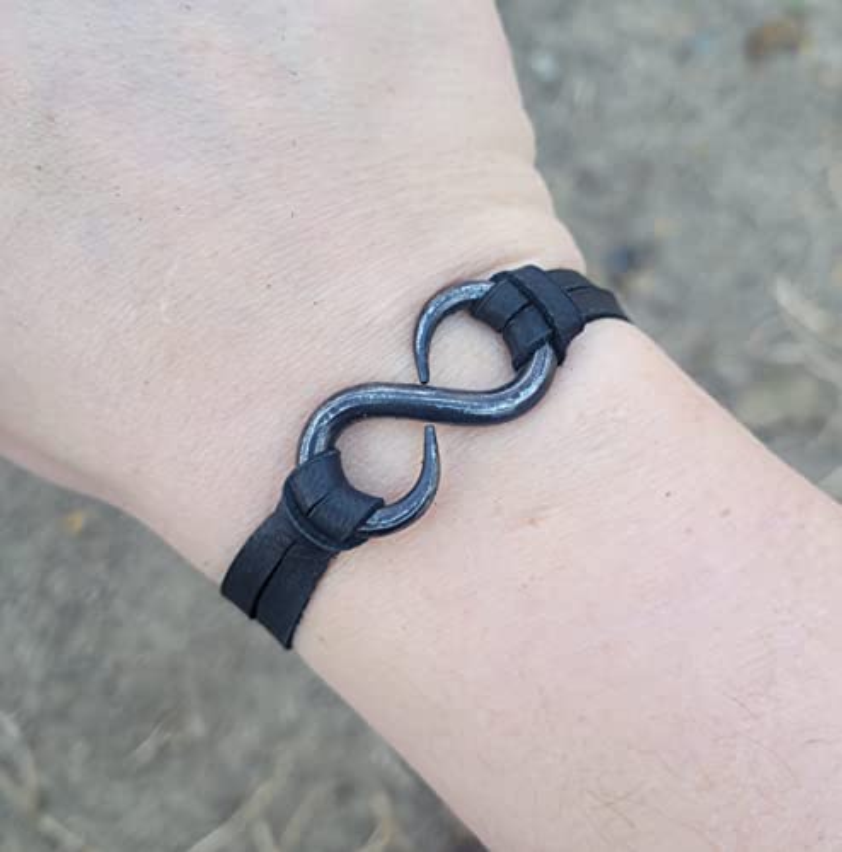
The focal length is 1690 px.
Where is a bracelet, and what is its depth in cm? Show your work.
Position in the image: (362, 515)
Edge pixels: (236, 604), (576, 273)
Apparent span = √((576 − 236)² + (604 − 273)²) = 475 px
True span ≈ 5.6 cm
Distance = focal length × true span ÷ apparent span = 1690 × 5.6 ÷ 475 = 19.9 cm
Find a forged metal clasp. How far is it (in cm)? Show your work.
Position in the image: (428, 408)
Edge pixels: (299, 462), (547, 343)
Apparent span = √((547 − 299)² + (462 − 343)²) = 275 px
True span ≈ 3.2 cm
Distance = focal length × true span ÷ apparent span = 1690 × 3.2 ÷ 275 = 19.7 cm
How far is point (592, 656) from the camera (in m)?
0.193
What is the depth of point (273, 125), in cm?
21.1
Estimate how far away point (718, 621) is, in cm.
19.2
